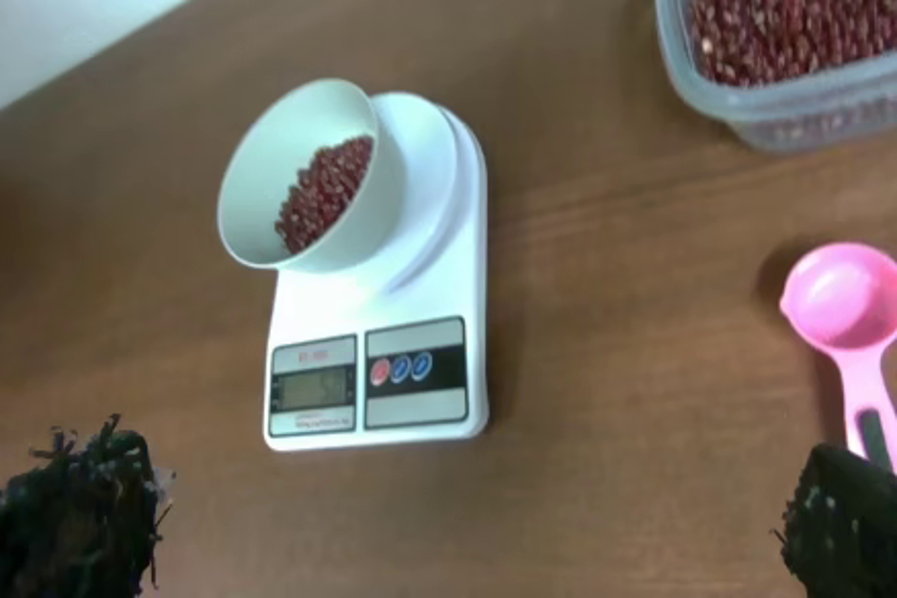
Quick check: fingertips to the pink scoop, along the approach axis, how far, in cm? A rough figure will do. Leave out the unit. 17
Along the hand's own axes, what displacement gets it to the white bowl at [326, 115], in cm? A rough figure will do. left by 10, down by 4 and forward by 34
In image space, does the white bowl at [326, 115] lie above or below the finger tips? above
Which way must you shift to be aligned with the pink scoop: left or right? right
